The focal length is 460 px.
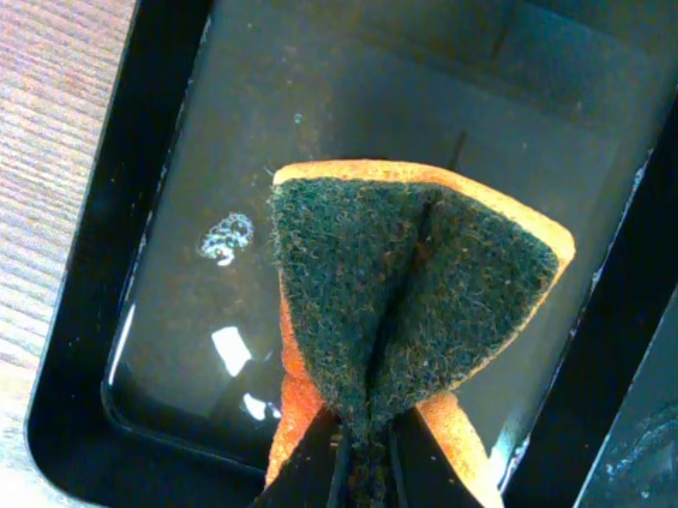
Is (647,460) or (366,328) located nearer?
(366,328)

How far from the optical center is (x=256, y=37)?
0.170 meters

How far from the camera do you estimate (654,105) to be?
6.69 inches

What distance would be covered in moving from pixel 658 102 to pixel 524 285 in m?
0.146

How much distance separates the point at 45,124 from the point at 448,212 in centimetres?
16.9

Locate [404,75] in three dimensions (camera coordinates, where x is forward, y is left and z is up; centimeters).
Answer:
(17.1, -2.5, 6.7)

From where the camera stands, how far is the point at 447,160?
0.175 m

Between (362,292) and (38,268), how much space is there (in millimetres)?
162

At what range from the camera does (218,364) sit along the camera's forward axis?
0.624 ft

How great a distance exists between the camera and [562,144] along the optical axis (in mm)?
173

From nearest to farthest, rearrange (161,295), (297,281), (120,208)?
(297,281), (120,208), (161,295)

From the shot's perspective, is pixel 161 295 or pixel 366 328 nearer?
pixel 366 328

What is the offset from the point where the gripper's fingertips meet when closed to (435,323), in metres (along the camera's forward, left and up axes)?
(-0.014, -0.012, 0.022)

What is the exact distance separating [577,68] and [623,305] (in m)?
0.092

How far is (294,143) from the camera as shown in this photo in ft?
0.577

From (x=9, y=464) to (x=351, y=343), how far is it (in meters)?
0.200

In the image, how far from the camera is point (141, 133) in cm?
15.8

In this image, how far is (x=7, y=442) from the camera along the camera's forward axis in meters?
0.201

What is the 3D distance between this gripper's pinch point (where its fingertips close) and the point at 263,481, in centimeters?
12.2

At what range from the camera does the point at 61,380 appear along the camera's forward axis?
0.538 feet

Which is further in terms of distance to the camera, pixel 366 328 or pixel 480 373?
pixel 480 373

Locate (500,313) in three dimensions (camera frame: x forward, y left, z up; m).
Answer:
(0.078, -0.028, -0.010)

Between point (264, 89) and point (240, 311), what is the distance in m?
0.086

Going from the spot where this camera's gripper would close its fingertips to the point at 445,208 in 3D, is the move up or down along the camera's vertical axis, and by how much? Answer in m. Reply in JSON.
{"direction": "up", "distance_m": 0.042}

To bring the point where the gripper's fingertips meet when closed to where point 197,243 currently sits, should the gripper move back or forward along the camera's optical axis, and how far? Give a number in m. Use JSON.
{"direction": "forward", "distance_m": 0.088}

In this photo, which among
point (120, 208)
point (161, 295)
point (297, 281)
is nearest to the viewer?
point (297, 281)

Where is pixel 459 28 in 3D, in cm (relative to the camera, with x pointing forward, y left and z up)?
(16.8, -4.5, 8.4)
